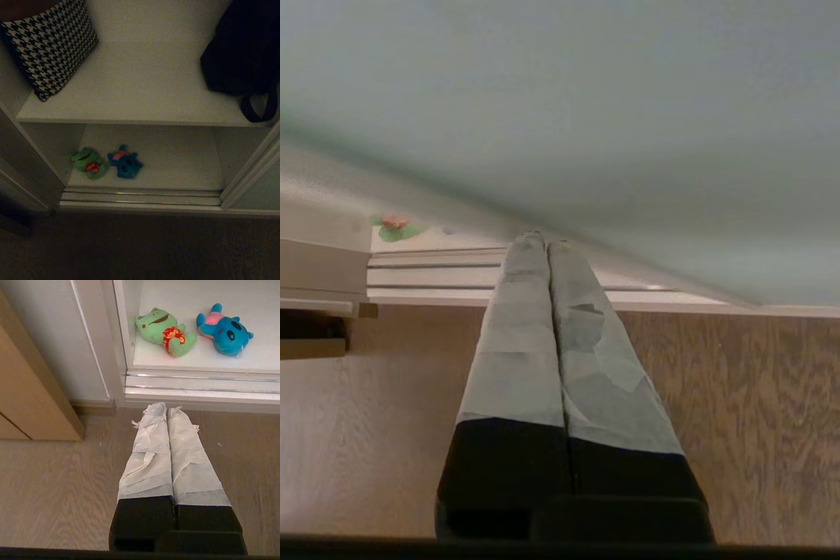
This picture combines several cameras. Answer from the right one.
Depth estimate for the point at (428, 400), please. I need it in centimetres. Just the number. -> 103.0
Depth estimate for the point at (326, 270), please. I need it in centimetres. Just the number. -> 94.5
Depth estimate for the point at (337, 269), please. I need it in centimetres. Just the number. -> 96.9
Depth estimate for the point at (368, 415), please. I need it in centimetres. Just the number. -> 109.7
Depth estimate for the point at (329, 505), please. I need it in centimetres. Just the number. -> 113.1
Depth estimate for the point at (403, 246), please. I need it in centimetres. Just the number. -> 99.7
